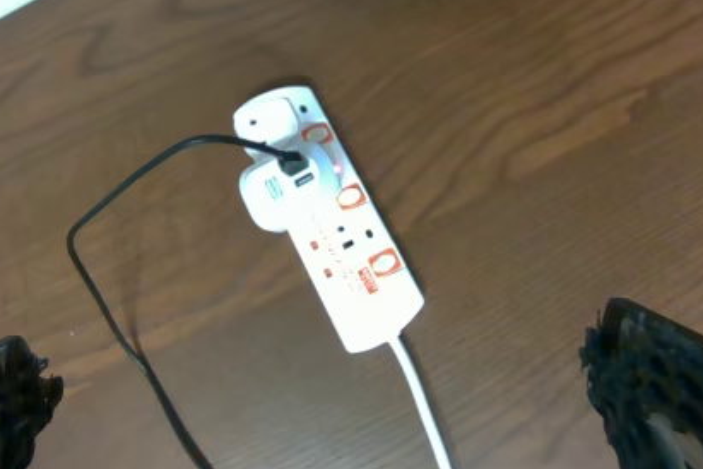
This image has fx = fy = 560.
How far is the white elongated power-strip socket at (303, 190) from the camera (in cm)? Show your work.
True span ≈ 20.8 cm
Endpoints: (253, 98), (386, 344)
Span in pixels = √((386 − 253)² + (344 − 98)²) = 280 px
Depth = focal length × true span / span in pixels = 560 × 20.8 / 280 = 41.6 cm
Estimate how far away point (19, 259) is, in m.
0.47
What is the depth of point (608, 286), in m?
0.39
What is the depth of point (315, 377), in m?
0.41
